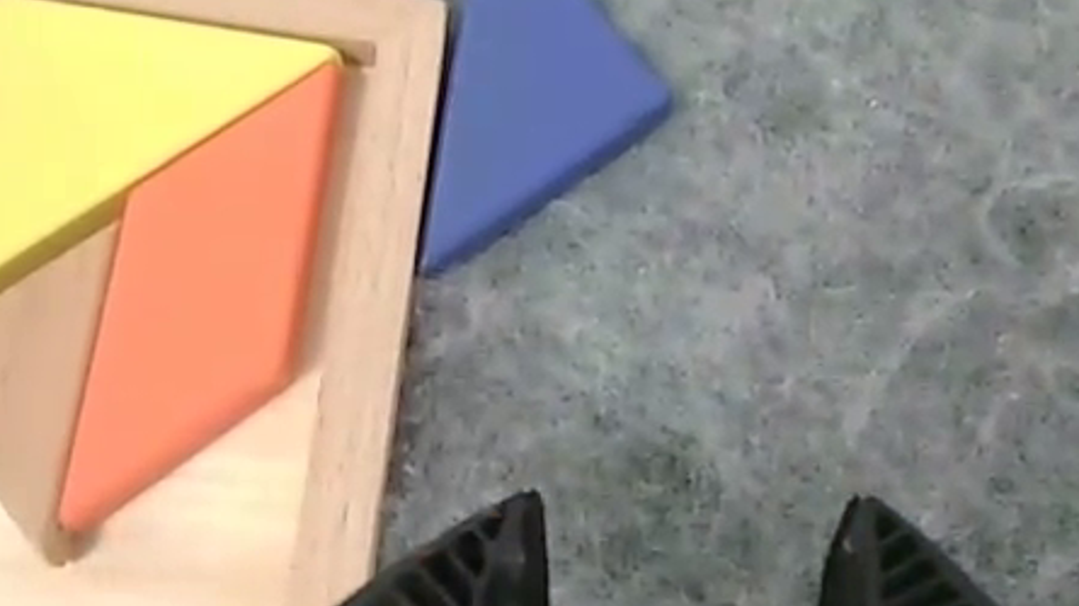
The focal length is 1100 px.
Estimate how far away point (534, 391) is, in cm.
16.7
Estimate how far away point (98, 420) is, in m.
0.149
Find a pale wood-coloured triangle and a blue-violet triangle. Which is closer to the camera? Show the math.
Pale wood-coloured triangle: at (15, 393), depth ≈ 14.9 cm
Blue-violet triangle: at (522, 78), depth ≈ 17.0 cm
Compare the depths: 14.9 < 17.0
Closer to the camera: pale wood-coloured triangle
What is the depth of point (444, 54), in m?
0.173
